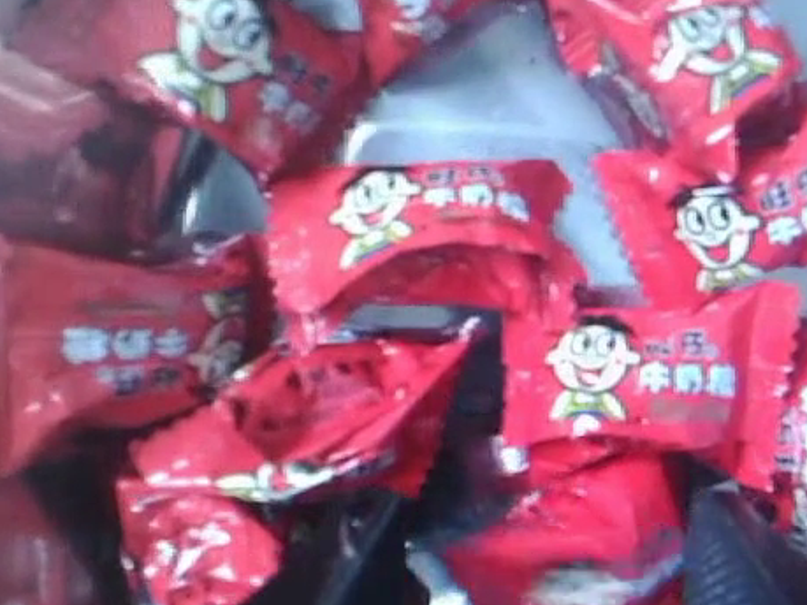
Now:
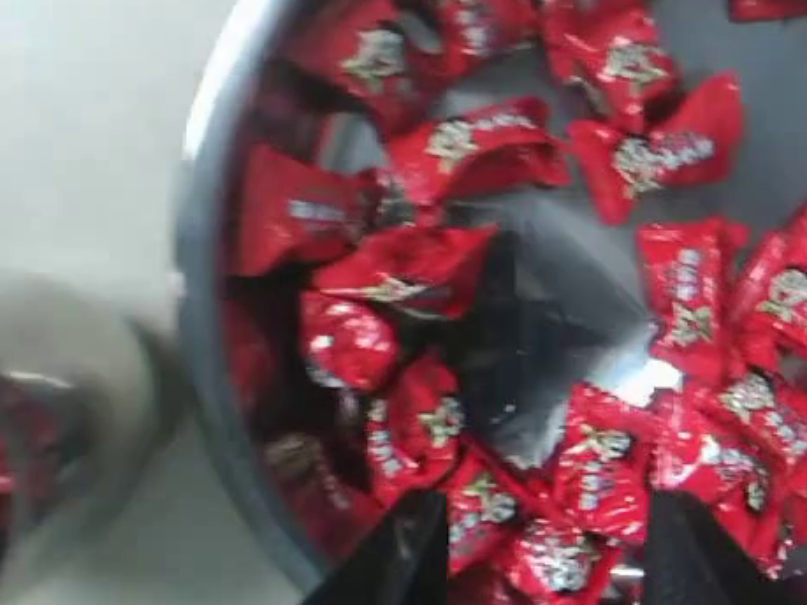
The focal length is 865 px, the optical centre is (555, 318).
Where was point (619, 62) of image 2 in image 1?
[688, 42]
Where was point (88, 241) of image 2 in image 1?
out of view
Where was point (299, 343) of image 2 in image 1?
[122, 561]
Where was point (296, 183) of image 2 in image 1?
[71, 299]
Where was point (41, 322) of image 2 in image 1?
out of view
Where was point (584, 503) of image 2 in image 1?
out of view
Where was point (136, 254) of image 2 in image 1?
out of view
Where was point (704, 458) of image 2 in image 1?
out of view
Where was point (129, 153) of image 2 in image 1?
out of view
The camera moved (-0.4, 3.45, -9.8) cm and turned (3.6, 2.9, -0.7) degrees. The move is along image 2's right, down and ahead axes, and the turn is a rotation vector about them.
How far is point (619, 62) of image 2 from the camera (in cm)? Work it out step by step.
Match in image 1: (688, 42)
Lens distortion: small
Without the rotation = (688, 42) rotated by (-3.6, -2.9, 0.7) degrees = (644, 104)
Shift in y = 104 - 62 = 42 px
Pixels from centre = 104 - 318 = -214 px
Depth = (focal length × move down - pixels from centre × move ahead) / shift = (865 × 3.45 - (-214) × (-9.8)) / 42 = (2984.25 - 2097.2) / 42 = 887.05 / 42 = 21.1 cm
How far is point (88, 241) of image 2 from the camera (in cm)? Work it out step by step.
Match in image 1: out of view, so can't triangulate
Depth ≈ 22.2 cm
